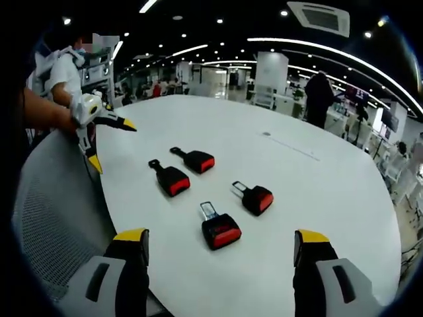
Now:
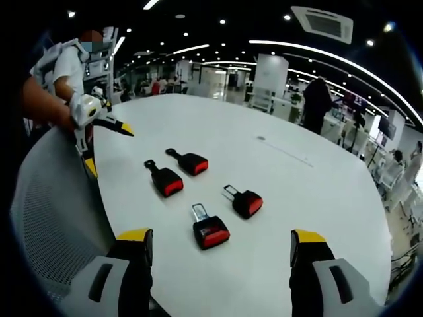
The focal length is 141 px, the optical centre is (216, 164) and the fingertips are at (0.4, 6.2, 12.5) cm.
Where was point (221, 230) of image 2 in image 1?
[232, 229]
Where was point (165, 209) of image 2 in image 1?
[172, 209]
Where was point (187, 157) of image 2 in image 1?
[192, 155]
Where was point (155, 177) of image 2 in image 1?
[160, 177]
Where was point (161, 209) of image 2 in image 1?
[167, 208]
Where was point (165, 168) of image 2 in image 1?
[170, 167]
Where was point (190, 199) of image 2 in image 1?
[198, 197]
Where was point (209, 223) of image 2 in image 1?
[219, 222]
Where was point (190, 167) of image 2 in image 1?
[196, 165]
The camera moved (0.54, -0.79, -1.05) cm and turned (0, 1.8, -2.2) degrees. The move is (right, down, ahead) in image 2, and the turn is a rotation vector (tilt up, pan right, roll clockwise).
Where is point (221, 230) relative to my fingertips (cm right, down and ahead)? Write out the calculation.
In image 1: (232, 229)
Lens distortion: small
Corrected for the turn = (232, 229) rotated by (0, -1.8, 2.2) degrees = (225, 229)
Disparity in x = 225 − 221 = 4 px, too small to triangulate
Depth ≈ 20.2 cm
Right of the camera ≈ 0.8 cm
Down from the camera ≈ 10.4 cm
Offset = (right, down, depth) − fingertips = (0.8, 10.4, 20.2) − (0.4, 6.2, 12.5) = (0.4, 4.2, 7.7) cm
Would closing now pinch that exact spot? no
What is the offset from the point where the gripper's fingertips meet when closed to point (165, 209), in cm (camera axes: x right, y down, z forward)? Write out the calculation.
In image 1: (172, 209)
Lens distortion: small
Corrected for the turn = (172, 209) rotated by (0, -1.8, 2.2) degrees = (165, 208)
Disparity in y = 208 − 209 = -1 px, too small to triangulate
Depth ≈ 25.6 cm
Right of the camera ≈ -10.0 cm
Down from the camera ≈ 9.0 cm
Offset = (right, down, depth) − fingertips = (-10.0, 9.0, 25.6) − (0.4, 6.2, 12.5) = (-10.4, 2.8, 13.1) cm
Would closing now pinch that exact spot? no
